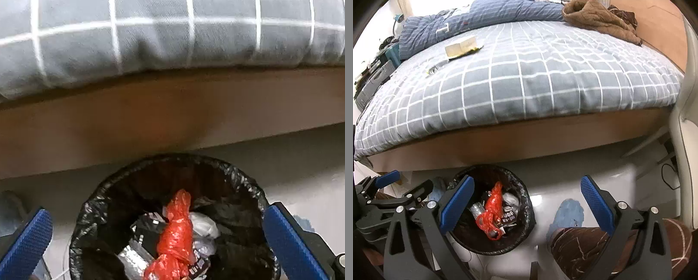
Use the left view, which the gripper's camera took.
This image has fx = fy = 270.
Prompt: Does point 232,60 or the black-lined waste bin @ 90,216 sit farther from the camera?
Response: the black-lined waste bin @ 90,216

Prompt: Does point 240,220 sit beyond the 30 cm mark from the camera?
Response: yes

Prompt: Estimate the distance from the camera to point 175,140.
Response: 33.5 cm

Prompt: Tell me the distance from the camera to point 183,197.
Response: 43.5 cm

Prompt: How far away from the viewer does point 67,35 sit?
Response: 14.2 cm

Prompt: Can you tell how far point 340,176 is from the camera?
Response: 65.5 cm

